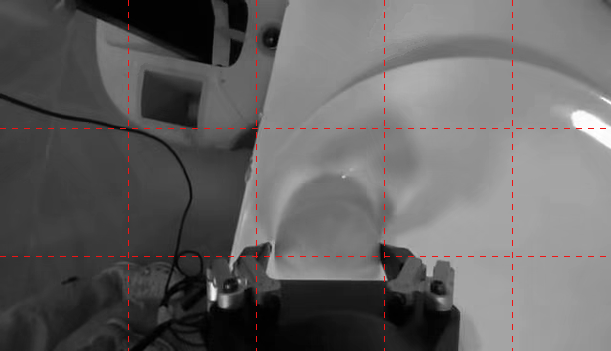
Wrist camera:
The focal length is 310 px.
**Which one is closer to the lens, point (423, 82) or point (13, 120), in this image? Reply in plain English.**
Of point (423, 82) and point (13, 120), the camera is closer to point (423, 82).

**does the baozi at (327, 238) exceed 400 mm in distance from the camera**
No

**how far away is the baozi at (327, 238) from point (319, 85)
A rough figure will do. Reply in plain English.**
The distance separating point (319, 85) and the baozi at (327, 238) is roughly 121 mm.

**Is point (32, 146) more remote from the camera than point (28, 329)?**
Yes

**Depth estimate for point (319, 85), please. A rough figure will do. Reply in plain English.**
The photo places point (319, 85) at a depth of 250 mm.

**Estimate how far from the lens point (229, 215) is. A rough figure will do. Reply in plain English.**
The photo places point (229, 215) at a depth of 1071 mm.

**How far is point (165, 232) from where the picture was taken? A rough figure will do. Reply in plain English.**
Point (165, 232) lies at roughly 1119 mm from the camera.

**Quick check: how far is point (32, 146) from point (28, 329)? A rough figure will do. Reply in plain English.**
A string stretched from point (32, 146) to point (28, 329) would measure 796 mm.

